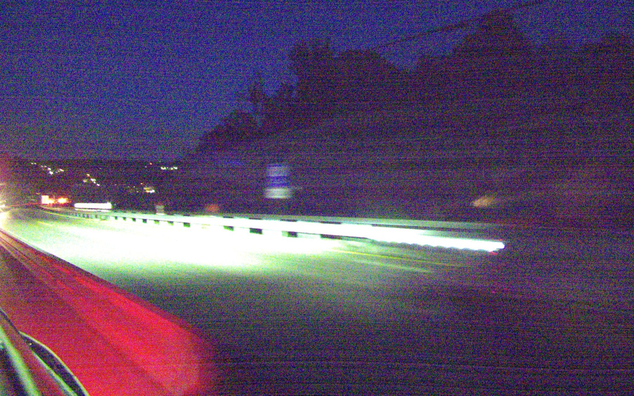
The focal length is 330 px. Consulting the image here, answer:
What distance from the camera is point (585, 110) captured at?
48.2 metres

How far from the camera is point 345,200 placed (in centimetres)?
6132

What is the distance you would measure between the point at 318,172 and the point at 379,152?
1385 cm

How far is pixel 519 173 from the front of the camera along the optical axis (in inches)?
1705

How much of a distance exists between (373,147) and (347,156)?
607cm

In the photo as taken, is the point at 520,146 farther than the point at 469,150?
No

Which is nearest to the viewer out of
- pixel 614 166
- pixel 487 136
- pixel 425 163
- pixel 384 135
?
pixel 614 166

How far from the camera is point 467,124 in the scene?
57.2m

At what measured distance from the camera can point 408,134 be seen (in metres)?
64.1

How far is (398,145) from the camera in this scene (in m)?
56.4

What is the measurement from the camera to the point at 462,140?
48.8m

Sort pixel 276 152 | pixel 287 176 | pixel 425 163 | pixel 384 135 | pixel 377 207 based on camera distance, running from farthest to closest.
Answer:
pixel 276 152 > pixel 287 176 > pixel 384 135 > pixel 377 207 > pixel 425 163

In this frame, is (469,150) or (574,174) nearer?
(574,174)

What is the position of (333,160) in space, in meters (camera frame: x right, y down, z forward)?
(4.28, -6.92, 65.05)

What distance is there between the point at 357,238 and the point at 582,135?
44.8 meters

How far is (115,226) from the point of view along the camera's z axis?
21.5 meters

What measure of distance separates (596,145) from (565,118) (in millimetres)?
5022

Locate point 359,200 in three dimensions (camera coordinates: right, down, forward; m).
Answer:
(8.52, 0.57, 59.24)

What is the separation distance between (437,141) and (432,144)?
0.87 meters

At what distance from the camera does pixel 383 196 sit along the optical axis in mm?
55954

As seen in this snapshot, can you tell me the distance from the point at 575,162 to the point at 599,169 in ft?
8.26

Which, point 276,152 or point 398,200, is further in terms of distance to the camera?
point 276,152

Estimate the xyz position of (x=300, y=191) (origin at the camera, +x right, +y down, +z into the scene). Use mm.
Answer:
(-2318, -1106, 69725)
